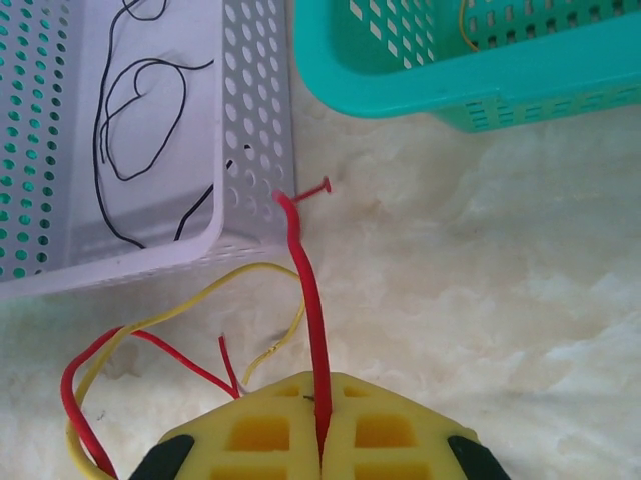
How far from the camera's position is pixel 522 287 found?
7.20 inches

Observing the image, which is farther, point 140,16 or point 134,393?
point 140,16

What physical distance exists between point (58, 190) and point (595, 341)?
407mm

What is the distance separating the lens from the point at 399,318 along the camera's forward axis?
0.677 ft

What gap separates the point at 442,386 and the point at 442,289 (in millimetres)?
47

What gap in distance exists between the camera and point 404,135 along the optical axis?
223mm

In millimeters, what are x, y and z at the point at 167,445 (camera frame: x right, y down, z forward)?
(-24, 32, 62)

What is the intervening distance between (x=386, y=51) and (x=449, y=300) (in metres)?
0.12

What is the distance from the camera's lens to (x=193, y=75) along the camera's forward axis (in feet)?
1.01

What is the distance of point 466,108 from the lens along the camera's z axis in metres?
0.15

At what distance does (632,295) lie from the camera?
164 millimetres

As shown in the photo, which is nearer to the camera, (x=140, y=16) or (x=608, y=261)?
(x=608, y=261)

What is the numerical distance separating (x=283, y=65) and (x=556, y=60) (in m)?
0.20

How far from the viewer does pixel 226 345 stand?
0.831ft

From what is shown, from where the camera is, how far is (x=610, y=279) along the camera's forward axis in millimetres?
168

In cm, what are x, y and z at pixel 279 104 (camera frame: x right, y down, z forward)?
(-2.5, -8.6, 24.1)

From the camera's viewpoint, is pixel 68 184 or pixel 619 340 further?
pixel 68 184

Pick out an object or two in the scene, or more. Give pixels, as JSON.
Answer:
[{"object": "red cable", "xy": [310, 290]}]
